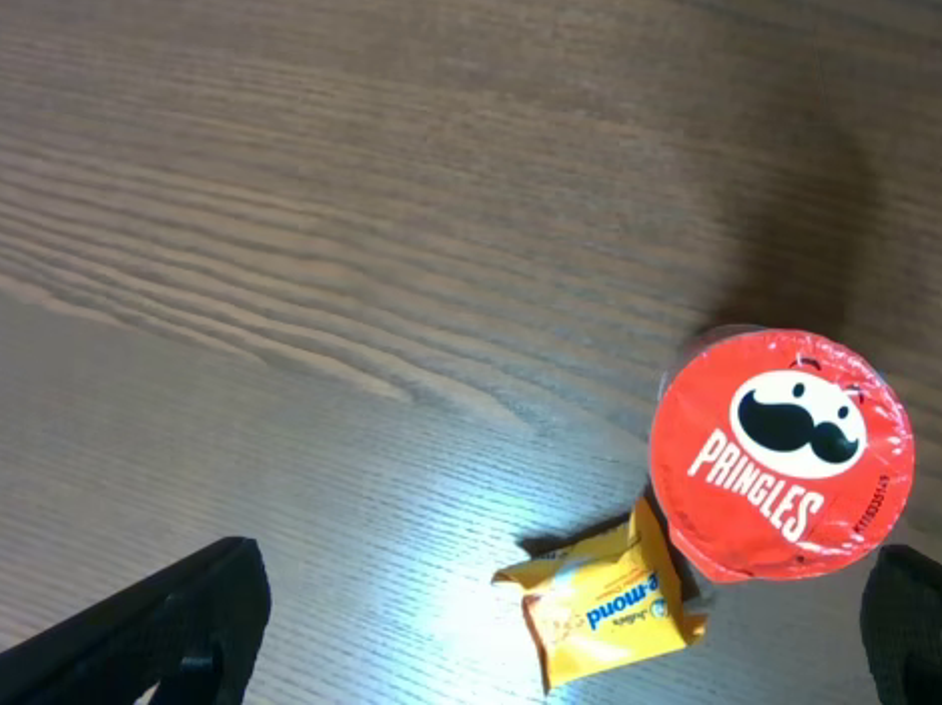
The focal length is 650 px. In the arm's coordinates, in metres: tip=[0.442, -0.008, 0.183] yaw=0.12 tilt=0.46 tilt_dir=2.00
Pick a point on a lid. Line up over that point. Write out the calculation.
Lid: pixel (780, 443)
Going straight down, the gripper lands at: (622, 416)
Offset right in the image ≈ 0.049 m
Offset up in the image ≈ 0.005 m (measured parallel to the ground, though from here the point appears below the landing spot)
Image right, in the arm's axes = (cos(yaw), sin(yaw)) = (cos(0.12), sin(0.12)) = (0.993, 0.120)
Image up, in the arm's axes = (-sin(yaw), cos(yaw)) = (-0.120, 0.993)
Move = offset right * image right + offset up * image up = 0.049 * (0.993, 0.120) + 0.005 * (-0.120, 0.993) = (0.048, 0.011) m
Goal = tip + move = (0.442, -0.008) + (0.048, 0.011) = (0.490, 0.003) m
Length of the move = sqrt(0.048^2 + 0.011^2) = 0.049 m
Lined up before the move (within 0.02 m)? 0.049 >= 0.02, so no
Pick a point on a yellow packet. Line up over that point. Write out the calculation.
Yellow packet: pixel (606, 621)
Going straight down, the gripper lands at: (622, 416)
Offset right in the image ≈ -0.004 m
Offset up in the image ≈ -0.081 m
Image right, in the arm's axes = (cos(yaw), sin(yaw)) = (cos(0.12), sin(0.12)) = (0.993, 0.120)
Image up, in the arm's axes = (-sin(yaw), cos(yaw)) = (-0.120, 0.993)
Move = offset right * image right + offset up * image up = -0.004 * (0.993, 0.120) + (-0.081) * (-0.120, 0.993) = (0.006, -0.081) m
Goal = tip + move = (0.442, -0.008) + (0.006, -0.081) = (0.448, -0.089) m
Length of the move = sqrt(0.006^2 + (-0.081)^2) = 0.081 m
Lined up before the move (within 0.02 m)? 0.081 >= 0.02, so no
